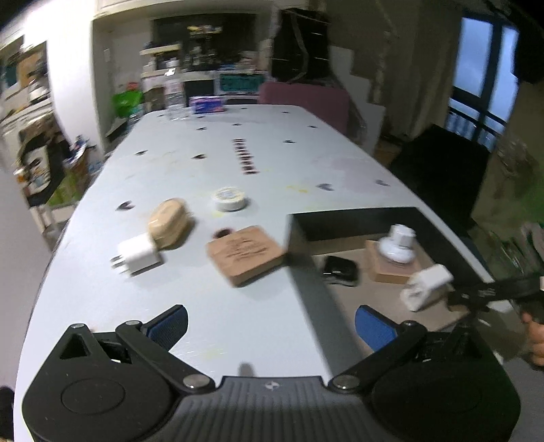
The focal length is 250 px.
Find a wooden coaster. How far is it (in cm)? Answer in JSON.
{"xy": [245, 256], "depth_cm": 28.3}
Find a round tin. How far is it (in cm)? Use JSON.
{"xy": [228, 199], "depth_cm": 37.2}
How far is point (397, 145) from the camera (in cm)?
248.7
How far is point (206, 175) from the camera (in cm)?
46.0
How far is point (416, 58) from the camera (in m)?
1.867
